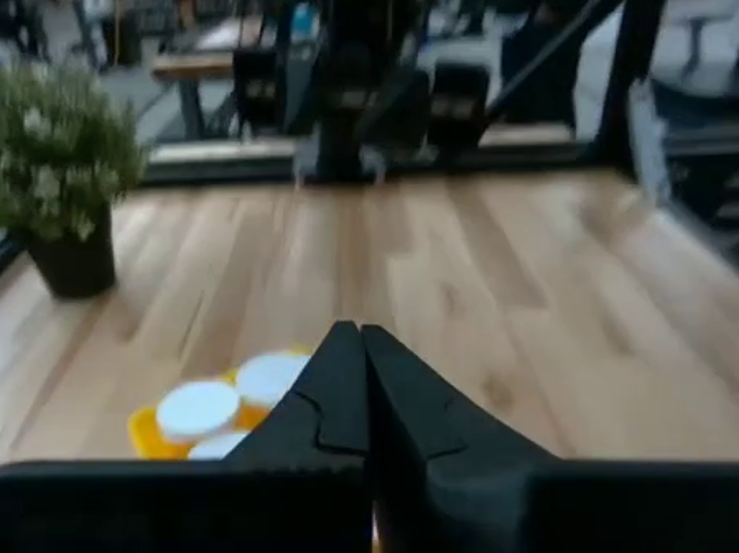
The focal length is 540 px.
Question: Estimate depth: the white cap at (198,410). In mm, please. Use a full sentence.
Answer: The white cap at (198,410) appears at a camera distance of 279 mm.

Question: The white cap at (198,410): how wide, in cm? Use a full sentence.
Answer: To grasp the white cap at (198,410), the gripper must open about 4.3 cm.

